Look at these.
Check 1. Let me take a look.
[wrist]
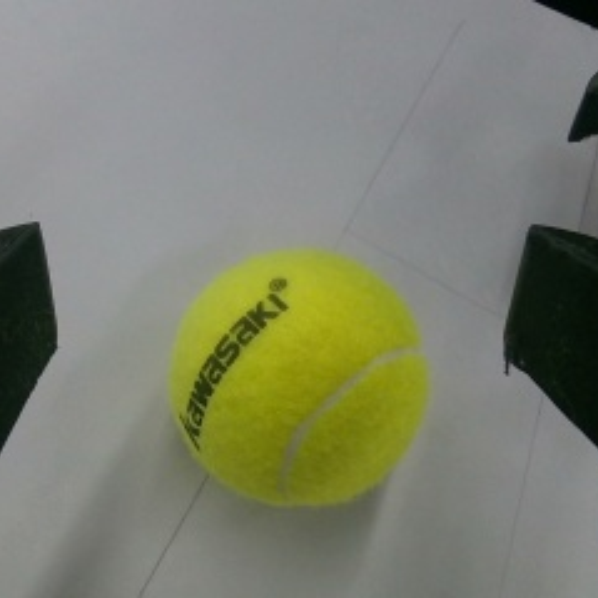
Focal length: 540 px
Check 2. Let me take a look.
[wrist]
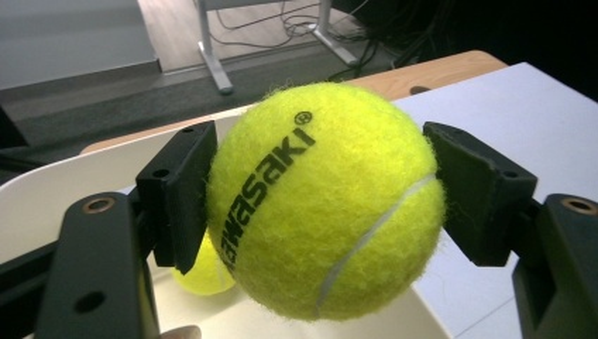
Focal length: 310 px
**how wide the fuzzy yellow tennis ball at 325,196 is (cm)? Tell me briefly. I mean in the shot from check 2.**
6.7 centimetres, roughly.

